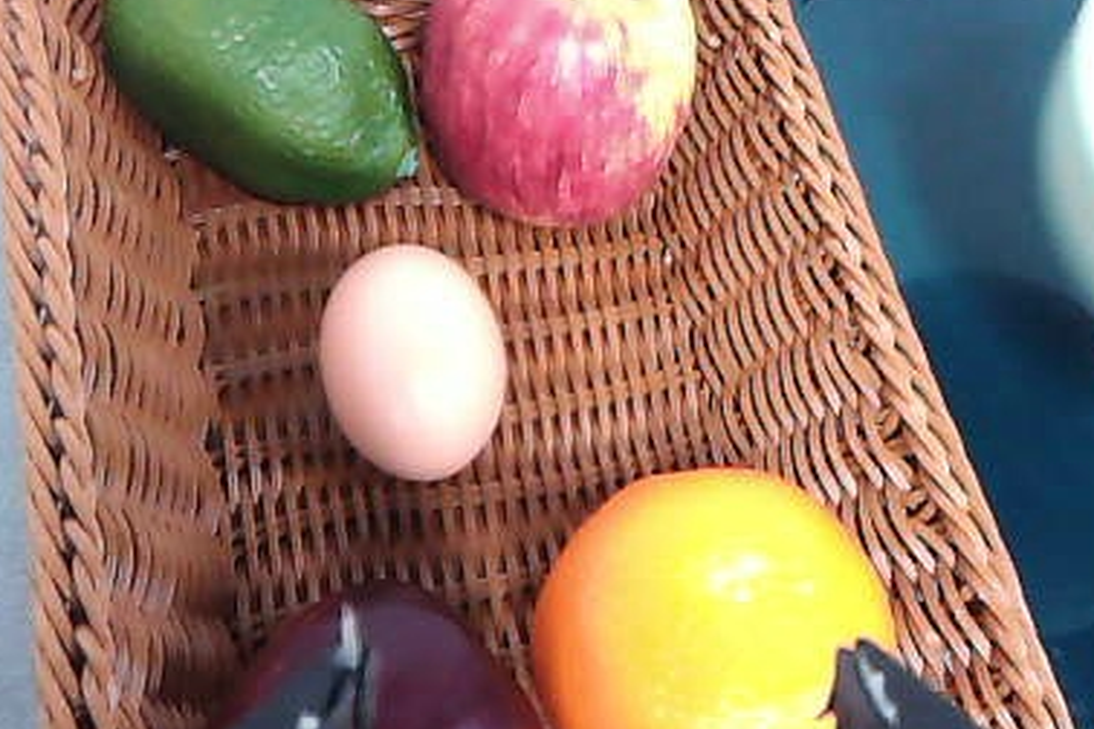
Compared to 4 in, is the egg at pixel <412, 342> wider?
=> No.
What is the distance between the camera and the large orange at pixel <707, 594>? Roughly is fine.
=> 10 in.
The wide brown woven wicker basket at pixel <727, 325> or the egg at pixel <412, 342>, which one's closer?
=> The egg.
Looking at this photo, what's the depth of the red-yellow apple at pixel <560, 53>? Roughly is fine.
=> 12 in.
